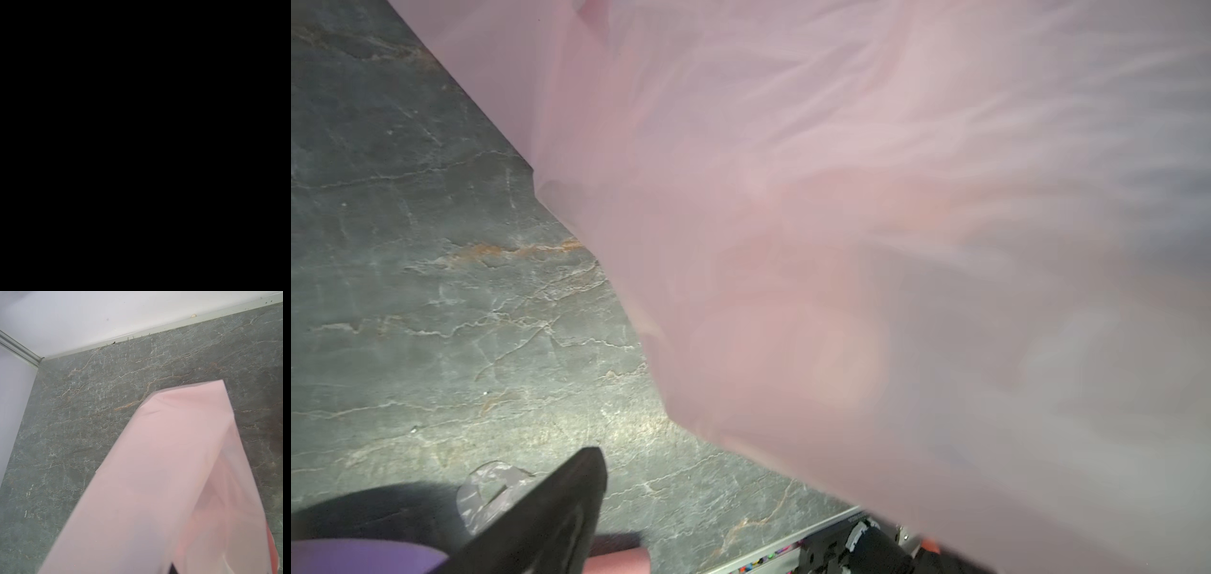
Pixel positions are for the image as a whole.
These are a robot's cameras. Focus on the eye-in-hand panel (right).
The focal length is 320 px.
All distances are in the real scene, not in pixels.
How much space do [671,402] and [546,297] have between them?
112 mm

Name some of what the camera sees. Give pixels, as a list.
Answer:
- plastic bag (839,198)

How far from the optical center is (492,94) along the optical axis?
18.8 cm

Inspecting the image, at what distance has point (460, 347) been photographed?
18.9 cm

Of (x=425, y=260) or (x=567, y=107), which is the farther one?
(x=567, y=107)

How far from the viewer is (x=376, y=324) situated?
169mm

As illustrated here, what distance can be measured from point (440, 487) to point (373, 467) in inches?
1.27

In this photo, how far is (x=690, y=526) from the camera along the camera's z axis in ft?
0.936

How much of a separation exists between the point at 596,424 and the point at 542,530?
18.8 cm

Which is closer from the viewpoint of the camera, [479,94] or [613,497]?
[479,94]

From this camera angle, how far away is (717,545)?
0.303 metres

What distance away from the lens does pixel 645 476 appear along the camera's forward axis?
0.848 ft

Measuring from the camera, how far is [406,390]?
17.7 cm

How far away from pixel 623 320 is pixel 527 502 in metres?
0.179

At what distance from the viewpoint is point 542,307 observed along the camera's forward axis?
0.689ft

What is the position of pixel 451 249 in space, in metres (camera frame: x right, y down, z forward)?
(-0.174, -0.018, 0.183)

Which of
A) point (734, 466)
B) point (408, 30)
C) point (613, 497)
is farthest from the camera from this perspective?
point (734, 466)

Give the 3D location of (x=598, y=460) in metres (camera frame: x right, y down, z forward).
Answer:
(-0.043, 0.046, 0.088)
